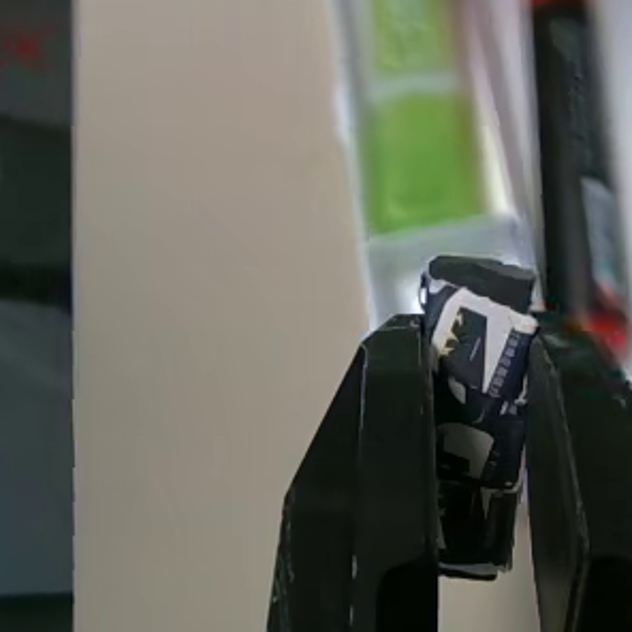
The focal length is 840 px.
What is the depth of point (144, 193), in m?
0.22
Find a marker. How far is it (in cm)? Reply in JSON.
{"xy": [583, 248], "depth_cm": 17.9}
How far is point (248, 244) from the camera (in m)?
0.21
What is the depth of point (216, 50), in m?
0.23
